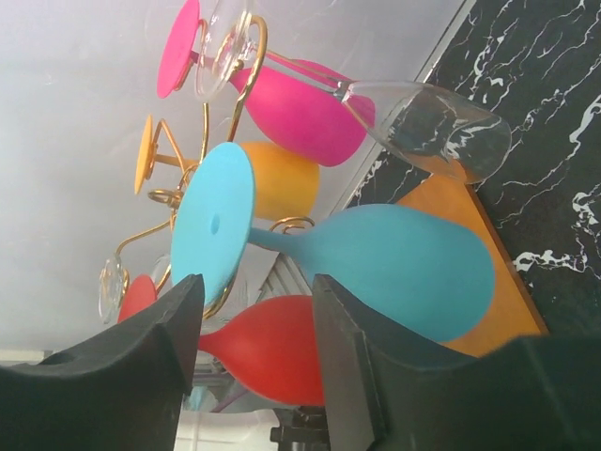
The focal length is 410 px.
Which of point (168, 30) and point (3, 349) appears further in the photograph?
point (3, 349)

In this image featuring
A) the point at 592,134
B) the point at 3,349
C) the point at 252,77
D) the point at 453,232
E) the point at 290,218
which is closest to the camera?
the point at 252,77

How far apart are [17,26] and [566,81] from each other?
0.547 metres

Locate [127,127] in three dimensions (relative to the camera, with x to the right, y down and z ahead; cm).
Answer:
(-21.7, -12.3, 49.1)

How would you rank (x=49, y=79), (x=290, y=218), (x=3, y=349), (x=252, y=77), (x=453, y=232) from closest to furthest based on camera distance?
(x=252, y=77) → (x=453, y=232) → (x=290, y=218) → (x=49, y=79) → (x=3, y=349)

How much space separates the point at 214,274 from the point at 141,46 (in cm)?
38.9

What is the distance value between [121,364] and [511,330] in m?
0.397

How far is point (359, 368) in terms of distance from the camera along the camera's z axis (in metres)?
0.079

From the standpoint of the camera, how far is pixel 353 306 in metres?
0.107

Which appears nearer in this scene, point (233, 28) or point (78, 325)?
point (233, 28)

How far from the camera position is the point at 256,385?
0.885 ft

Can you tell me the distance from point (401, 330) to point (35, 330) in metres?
0.691

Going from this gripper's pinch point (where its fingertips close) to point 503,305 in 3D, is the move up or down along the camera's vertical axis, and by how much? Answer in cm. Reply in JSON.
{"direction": "down", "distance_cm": 5.5}

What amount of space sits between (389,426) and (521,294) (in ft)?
1.231

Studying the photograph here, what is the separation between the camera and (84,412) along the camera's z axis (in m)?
0.049

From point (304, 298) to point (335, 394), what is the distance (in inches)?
7.67

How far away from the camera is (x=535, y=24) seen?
44.7 cm

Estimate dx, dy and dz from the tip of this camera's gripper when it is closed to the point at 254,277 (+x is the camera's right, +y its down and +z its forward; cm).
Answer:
(-7.0, 7.4, 59.1)

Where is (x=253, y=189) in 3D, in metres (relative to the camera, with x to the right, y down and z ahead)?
(-0.018, -0.014, 0.153)

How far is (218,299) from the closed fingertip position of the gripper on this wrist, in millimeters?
24

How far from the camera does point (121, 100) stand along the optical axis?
1.542 feet

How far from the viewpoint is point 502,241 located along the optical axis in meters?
0.430

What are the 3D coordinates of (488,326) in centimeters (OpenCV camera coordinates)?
(17.8, 9.6, 40.3)

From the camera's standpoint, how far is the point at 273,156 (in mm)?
391

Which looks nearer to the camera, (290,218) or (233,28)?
(233,28)

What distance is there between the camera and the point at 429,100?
11.23 inches

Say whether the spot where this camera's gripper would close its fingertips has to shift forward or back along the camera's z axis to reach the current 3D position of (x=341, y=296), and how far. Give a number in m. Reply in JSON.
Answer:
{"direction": "back", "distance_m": 0.033}
